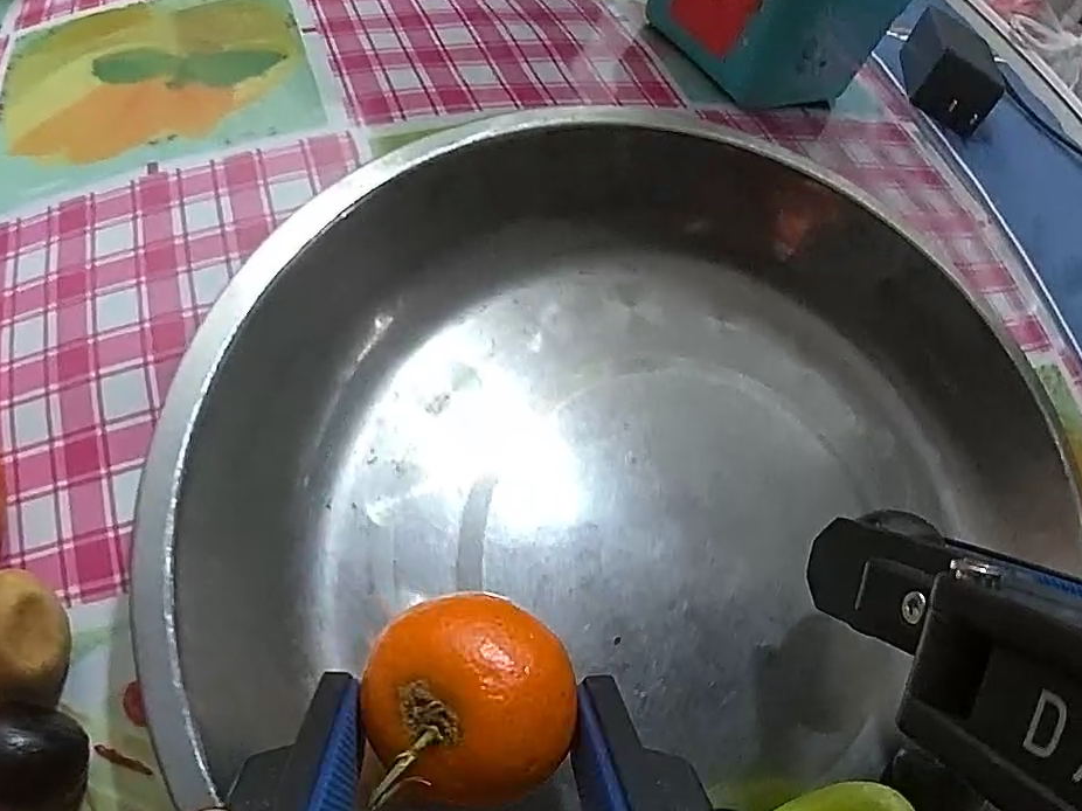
> If this photo were mirrored horizontally, which would appear on the right, the dark fruit seen at column 27, row 763 or the orange seen at column 469, row 690?
the dark fruit
> Suppose someone at the camera is told the orange seen at column 469, row 690 is leftward of the dark fruit seen at column 27, row 763. Were they told the truth?
no
